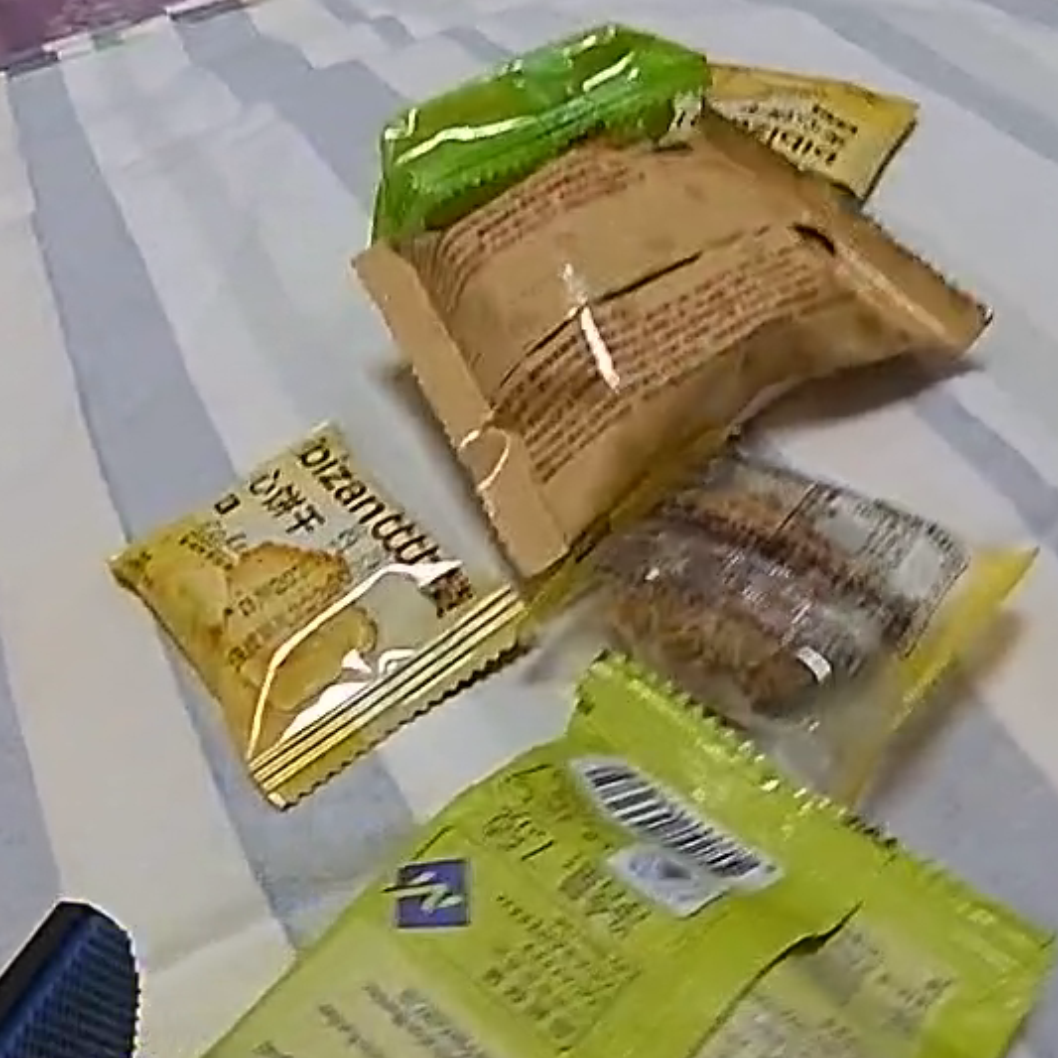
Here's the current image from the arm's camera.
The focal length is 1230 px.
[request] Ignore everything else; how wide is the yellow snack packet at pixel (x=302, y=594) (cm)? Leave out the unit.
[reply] 4.7
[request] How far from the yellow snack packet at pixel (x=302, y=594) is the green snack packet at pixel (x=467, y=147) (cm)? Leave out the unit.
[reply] 9.2
